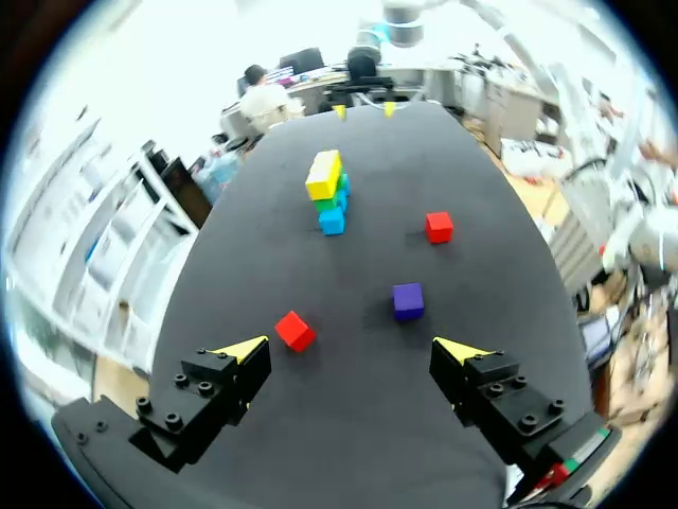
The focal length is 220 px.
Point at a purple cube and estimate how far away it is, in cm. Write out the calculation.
Location: (408, 297)
Opposite edges: (394, 303), (423, 299)
Size in pixels = √((423 − 394)² + (303 − 299)²) = 29 px
Physical size ≈ 3.1 cm
Distance from the camera = focal length × physical size ÷ size in pixels = 220 × 3.1 ÷ 29 = 23.5 cm
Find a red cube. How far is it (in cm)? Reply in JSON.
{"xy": [295, 333], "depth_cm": 23.1}
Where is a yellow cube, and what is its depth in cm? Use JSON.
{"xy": [325, 169], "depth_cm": 30.3}
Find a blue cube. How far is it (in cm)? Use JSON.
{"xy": [331, 217], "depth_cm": 32.3}
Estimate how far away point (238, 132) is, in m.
2.371
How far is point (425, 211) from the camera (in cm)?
34.0
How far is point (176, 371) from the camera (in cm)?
24.6
